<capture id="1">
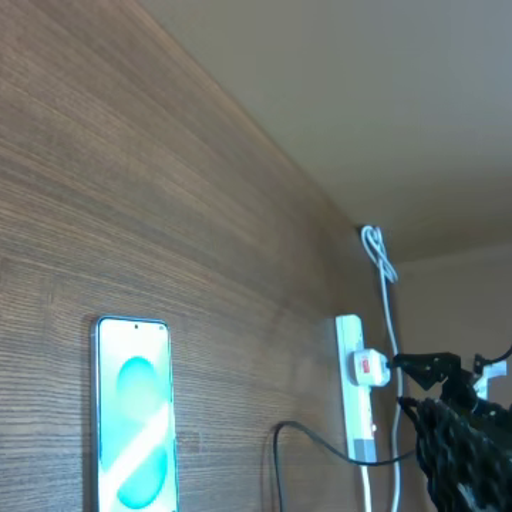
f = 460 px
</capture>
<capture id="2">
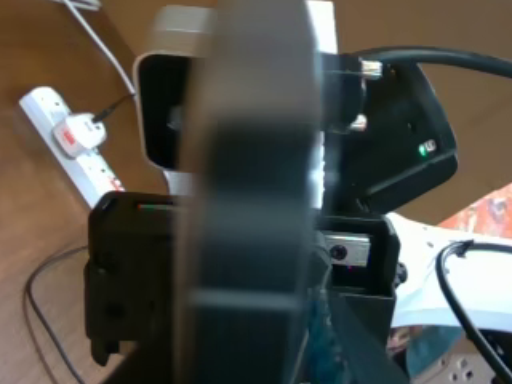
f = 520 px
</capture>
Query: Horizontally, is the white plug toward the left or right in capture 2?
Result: left
